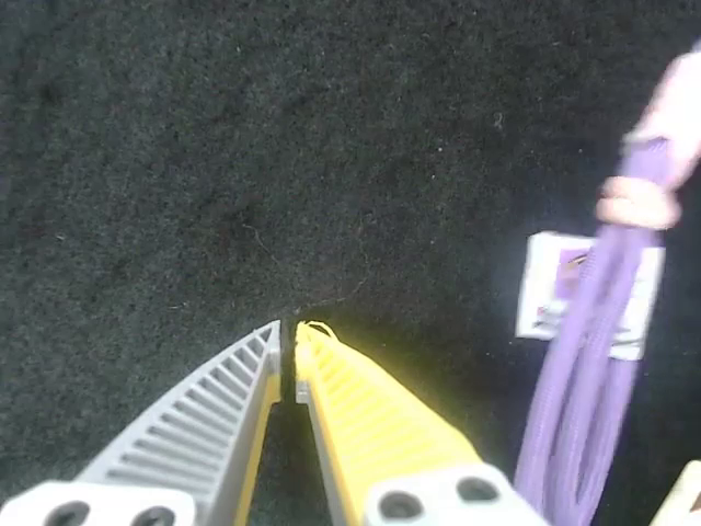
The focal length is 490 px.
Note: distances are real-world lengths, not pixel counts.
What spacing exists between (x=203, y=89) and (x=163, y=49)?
0.050ft

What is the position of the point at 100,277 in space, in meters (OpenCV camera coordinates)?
(-0.065, 0.004, 0.130)

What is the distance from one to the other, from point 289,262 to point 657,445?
11.3cm

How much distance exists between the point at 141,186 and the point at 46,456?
73mm

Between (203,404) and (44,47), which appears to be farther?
(44,47)

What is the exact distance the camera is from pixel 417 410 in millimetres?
94

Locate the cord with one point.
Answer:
(587, 372)

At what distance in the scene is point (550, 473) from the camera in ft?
0.398

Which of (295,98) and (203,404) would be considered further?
(295,98)

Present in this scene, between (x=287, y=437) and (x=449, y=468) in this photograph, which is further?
(x=287, y=437)

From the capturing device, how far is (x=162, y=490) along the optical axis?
0.071 metres

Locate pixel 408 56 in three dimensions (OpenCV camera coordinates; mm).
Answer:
(16, -58, 140)

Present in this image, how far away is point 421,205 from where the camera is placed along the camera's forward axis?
0.449 ft

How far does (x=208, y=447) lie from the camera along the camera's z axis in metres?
0.086

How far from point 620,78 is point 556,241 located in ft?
0.170

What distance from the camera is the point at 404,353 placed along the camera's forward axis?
133 mm

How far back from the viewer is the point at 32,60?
0.133 meters

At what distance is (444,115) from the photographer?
0.457ft
